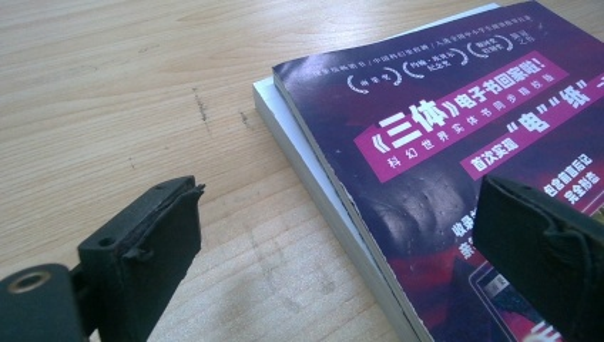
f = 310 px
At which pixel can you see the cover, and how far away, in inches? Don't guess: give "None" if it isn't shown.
[440, 128], 5.5 inches
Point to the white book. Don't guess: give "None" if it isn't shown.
[299, 150]
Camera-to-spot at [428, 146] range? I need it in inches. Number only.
5.3
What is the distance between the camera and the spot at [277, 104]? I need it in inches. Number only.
6.1
